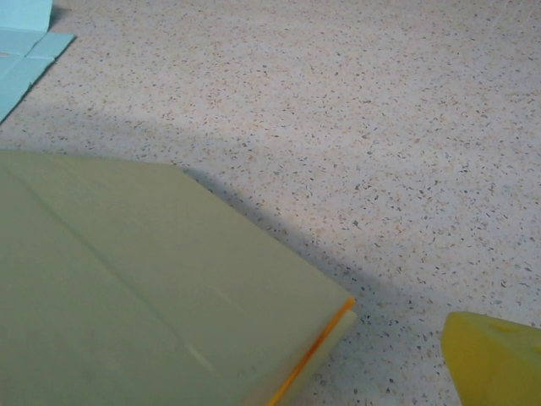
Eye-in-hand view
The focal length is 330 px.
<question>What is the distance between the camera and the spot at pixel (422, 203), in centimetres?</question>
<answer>Approximately 24.3 cm.</answer>
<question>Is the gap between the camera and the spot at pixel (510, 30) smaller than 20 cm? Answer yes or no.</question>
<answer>no</answer>
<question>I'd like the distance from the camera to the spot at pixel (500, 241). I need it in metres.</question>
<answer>Estimated at 0.225 m.</answer>
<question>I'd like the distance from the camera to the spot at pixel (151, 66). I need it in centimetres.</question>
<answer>Roughly 33.7 cm from the viewpoint.</answer>
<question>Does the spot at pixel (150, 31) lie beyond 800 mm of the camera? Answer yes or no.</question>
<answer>no</answer>
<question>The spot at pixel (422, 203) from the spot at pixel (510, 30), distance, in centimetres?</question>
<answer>It's about 26.3 cm.</answer>
